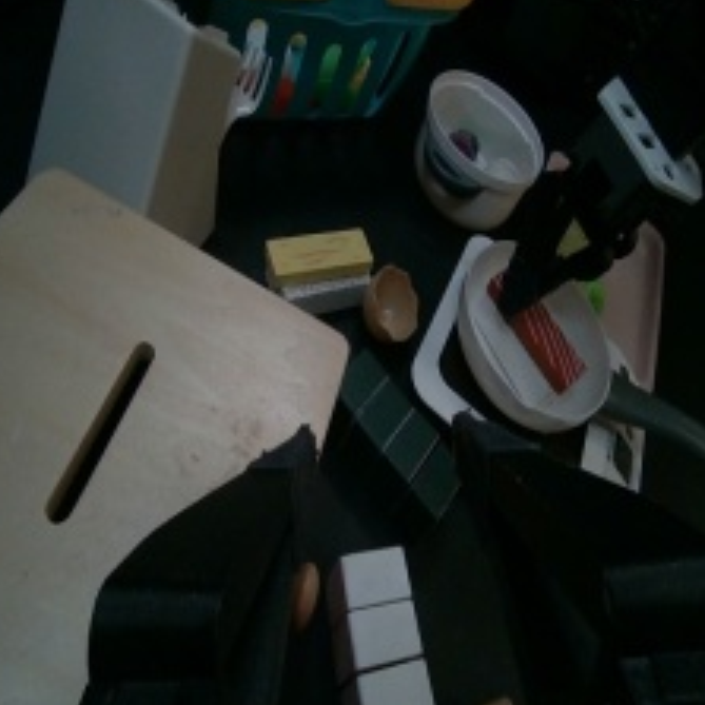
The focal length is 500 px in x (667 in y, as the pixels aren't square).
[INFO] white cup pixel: (x=475, y=140)
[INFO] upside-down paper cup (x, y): Not in the image
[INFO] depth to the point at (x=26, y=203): 20.4 centimeters
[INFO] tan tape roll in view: No
